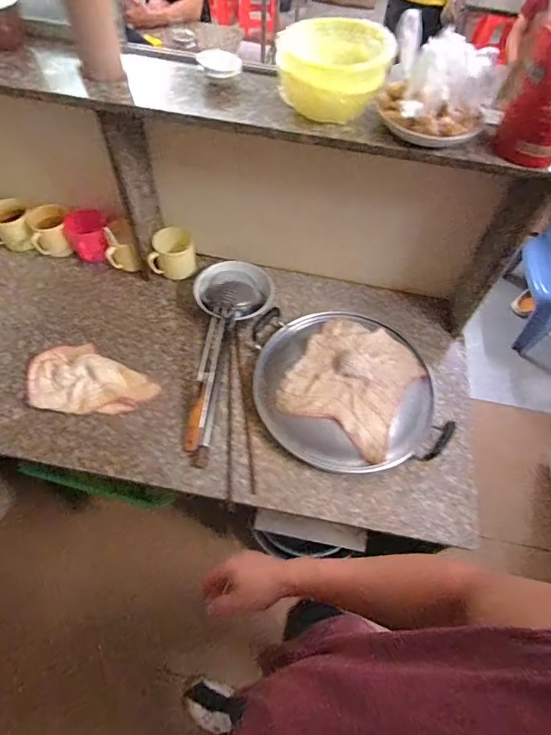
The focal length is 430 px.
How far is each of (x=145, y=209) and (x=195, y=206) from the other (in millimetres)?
147

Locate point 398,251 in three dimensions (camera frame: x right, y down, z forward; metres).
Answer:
(0.295, -0.278, 1.020)

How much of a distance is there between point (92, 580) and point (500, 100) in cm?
183.3

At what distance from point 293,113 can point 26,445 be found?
2.608 ft

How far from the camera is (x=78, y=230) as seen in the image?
104.7 cm

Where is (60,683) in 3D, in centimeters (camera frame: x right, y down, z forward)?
(-73.0, 107.1, 144.3)

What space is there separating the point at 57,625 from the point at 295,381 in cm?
135.9

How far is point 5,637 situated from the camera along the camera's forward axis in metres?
1.451

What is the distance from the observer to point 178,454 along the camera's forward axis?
865 millimetres

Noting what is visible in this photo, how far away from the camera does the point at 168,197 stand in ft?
3.429

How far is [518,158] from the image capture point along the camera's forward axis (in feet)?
2.344

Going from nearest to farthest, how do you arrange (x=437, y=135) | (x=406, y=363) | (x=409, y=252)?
(x=437, y=135) → (x=406, y=363) → (x=409, y=252)

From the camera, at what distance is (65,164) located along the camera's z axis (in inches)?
38.88

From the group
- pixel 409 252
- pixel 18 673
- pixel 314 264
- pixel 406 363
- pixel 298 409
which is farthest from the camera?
pixel 18 673

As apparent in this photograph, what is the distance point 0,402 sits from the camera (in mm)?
898

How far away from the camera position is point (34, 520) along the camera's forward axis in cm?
151.6

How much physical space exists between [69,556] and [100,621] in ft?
0.842

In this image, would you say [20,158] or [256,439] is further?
[20,158]

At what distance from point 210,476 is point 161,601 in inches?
40.78

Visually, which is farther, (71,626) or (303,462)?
(71,626)

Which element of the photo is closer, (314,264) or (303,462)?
(303,462)

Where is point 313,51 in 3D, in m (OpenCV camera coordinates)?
(0.059, -0.488, 0.658)

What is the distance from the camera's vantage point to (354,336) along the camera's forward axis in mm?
919
